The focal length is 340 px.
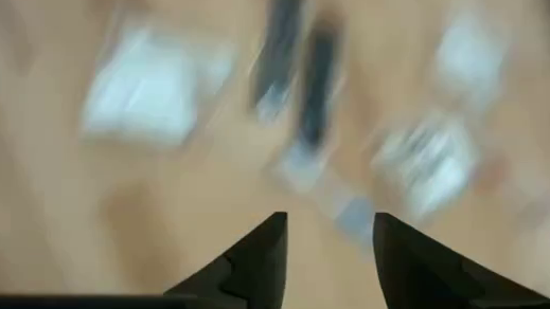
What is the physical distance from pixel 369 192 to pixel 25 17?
0.295m

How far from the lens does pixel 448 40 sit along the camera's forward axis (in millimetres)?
365

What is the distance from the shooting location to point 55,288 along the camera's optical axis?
9.28 inches

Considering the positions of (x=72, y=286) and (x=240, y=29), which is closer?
(x=72, y=286)

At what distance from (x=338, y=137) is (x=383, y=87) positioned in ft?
0.236

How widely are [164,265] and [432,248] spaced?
0.224 metres

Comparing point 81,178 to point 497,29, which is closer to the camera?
point 81,178

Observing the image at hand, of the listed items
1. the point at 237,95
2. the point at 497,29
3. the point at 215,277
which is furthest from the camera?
the point at 497,29

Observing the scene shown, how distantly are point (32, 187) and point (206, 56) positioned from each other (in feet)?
0.492

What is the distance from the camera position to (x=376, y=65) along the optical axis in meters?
0.333

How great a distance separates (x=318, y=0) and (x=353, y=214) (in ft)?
0.655

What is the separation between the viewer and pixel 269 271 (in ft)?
0.240

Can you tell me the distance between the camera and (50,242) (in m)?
0.238

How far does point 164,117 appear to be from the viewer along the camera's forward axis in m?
0.263

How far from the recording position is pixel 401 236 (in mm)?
83

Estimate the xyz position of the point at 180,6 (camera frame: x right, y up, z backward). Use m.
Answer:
(-0.074, 0.117, -0.282)

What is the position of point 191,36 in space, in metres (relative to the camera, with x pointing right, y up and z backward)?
(-0.066, 0.093, -0.281)

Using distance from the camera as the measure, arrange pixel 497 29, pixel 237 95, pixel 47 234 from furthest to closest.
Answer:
pixel 497 29, pixel 237 95, pixel 47 234

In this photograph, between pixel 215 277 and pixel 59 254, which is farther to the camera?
pixel 59 254

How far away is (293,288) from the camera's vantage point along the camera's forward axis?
0.931 ft

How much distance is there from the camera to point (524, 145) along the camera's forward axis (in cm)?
38.5

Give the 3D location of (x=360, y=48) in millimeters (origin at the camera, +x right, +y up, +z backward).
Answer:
(83, 102, -330)

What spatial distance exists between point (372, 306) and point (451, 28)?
0.996ft
